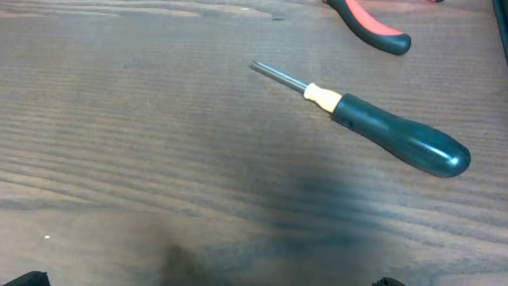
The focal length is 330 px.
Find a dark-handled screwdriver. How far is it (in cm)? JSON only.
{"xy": [426, 148], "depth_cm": 17.7}
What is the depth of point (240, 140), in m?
0.21
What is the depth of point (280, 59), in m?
0.24
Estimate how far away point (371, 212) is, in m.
0.18
